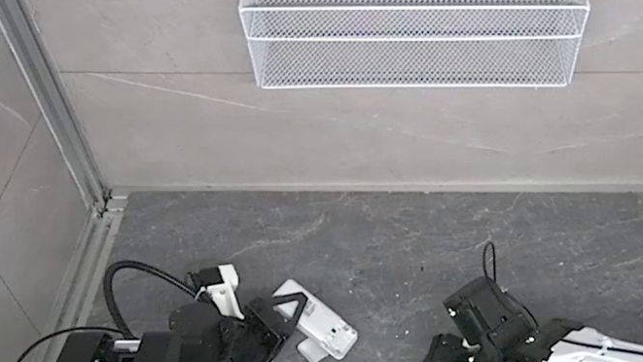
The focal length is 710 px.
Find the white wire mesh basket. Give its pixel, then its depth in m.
(501, 28), 0.902 m
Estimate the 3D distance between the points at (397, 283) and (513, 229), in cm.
22.2
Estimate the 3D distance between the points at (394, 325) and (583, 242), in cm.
34.8
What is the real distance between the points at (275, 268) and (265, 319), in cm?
24.0
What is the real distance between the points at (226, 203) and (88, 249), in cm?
24.8
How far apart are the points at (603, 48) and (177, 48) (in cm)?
63.1
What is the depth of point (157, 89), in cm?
110.6
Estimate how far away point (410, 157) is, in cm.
119.9
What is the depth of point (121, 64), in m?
1.076
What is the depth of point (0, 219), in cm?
98.6
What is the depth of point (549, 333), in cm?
71.1
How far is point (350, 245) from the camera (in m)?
1.159
